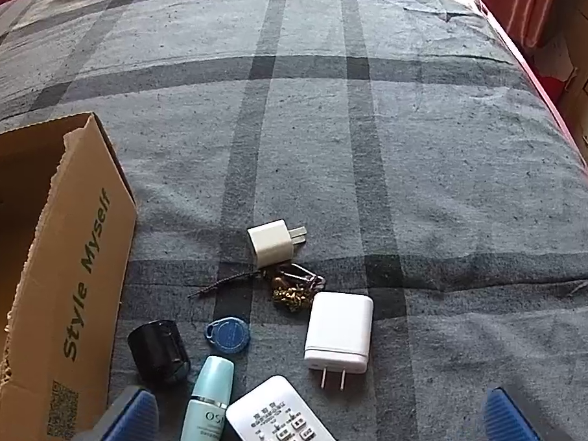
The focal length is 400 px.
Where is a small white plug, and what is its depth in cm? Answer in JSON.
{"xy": [271, 242], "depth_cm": 29.5}
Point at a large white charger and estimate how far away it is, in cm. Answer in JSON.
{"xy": [340, 333], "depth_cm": 26.0}
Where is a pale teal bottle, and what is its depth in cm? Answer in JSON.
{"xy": [203, 421], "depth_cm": 22.9}
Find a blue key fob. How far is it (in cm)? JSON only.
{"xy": [228, 336], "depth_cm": 27.2}
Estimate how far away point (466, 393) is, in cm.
25.8
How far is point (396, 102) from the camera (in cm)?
41.0
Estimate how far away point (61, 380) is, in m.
0.187
